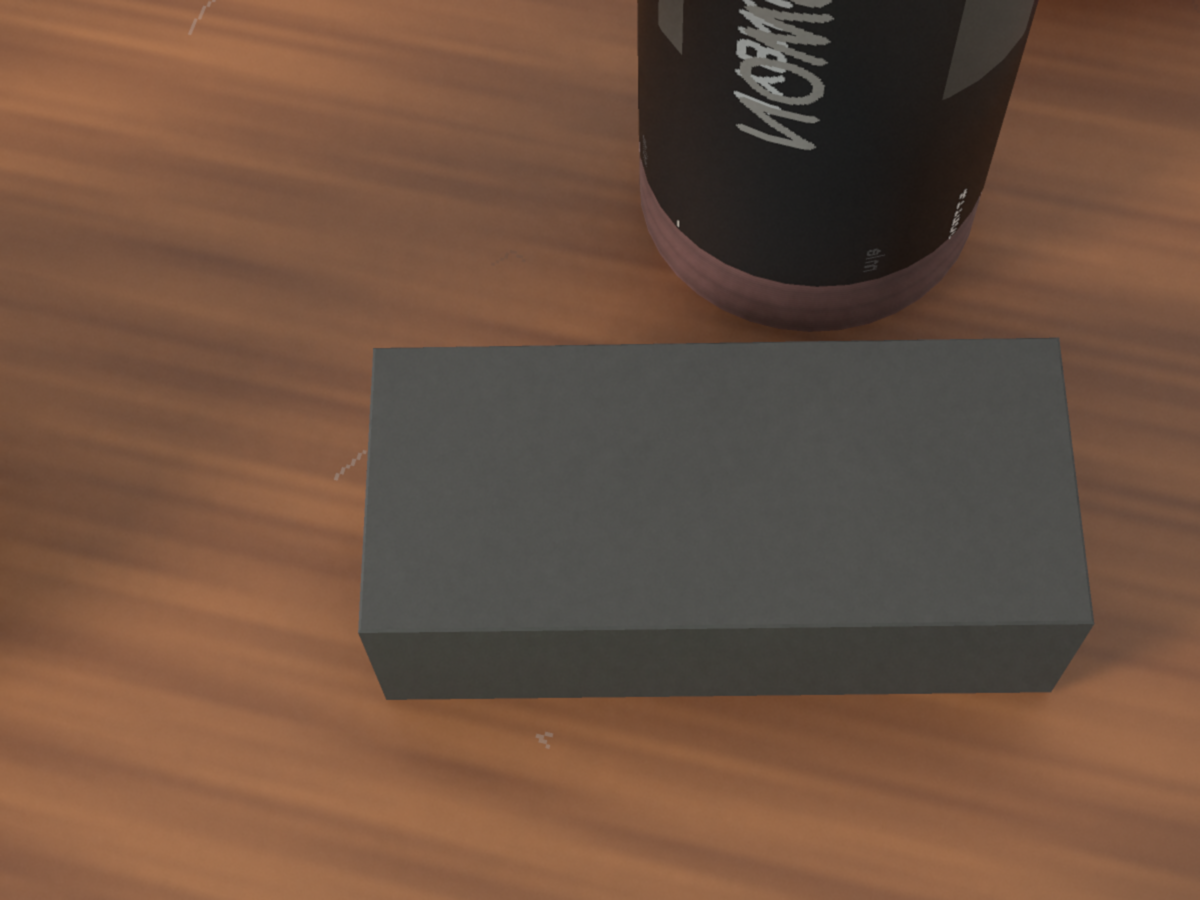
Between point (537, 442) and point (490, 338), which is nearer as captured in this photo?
point (537, 442)

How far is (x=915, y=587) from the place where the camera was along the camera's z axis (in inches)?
10.13

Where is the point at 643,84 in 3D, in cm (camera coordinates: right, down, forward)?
(0.7, -5.6, 28.5)

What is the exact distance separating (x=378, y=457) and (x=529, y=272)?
0.199 ft

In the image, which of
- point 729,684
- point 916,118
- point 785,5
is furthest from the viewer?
point 729,684

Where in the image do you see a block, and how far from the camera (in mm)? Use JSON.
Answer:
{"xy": [721, 520], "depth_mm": 262}

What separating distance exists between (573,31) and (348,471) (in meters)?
0.094

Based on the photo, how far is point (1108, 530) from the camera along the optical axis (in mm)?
294

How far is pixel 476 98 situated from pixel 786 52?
9.9 cm

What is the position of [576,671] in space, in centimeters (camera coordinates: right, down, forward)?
(-0.3, 3.2, 27.2)

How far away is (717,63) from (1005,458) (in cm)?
6.9

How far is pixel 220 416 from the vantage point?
306 millimetres

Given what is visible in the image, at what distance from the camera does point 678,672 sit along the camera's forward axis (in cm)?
27.3

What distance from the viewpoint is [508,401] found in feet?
0.889

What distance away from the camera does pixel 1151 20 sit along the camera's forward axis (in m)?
0.335

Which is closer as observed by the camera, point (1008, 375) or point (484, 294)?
point (1008, 375)

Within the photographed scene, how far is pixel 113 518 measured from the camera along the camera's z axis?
0.299 metres

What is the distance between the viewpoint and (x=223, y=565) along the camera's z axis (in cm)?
29.5
